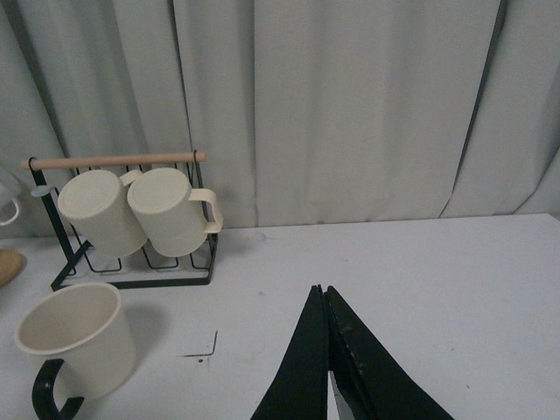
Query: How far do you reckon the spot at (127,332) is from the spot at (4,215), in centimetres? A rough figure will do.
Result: I get 33 cm.
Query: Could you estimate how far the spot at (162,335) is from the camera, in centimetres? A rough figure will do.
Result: 43 cm or so.
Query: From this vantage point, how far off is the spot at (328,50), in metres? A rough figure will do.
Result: 0.47 m from the camera.
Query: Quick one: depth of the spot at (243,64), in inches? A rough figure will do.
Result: I'd say 19 in.
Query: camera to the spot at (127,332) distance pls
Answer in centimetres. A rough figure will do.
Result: I'd say 37 cm.
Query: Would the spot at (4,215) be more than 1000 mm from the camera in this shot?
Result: No.
